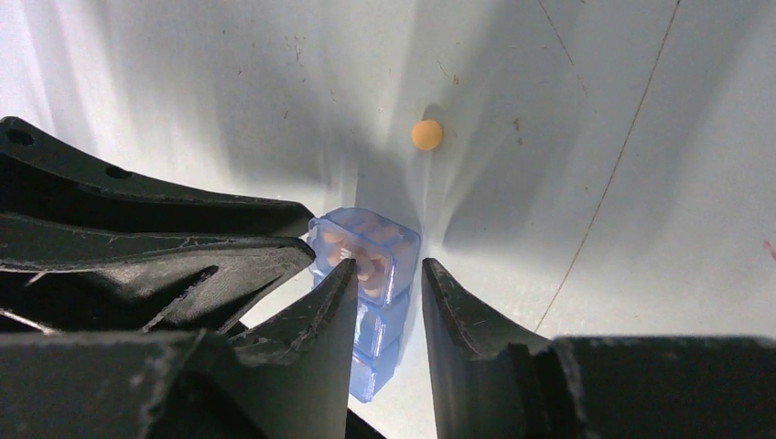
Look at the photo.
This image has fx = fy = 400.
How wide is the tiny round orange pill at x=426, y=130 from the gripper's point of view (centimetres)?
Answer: Roughly 1.1 centimeters.
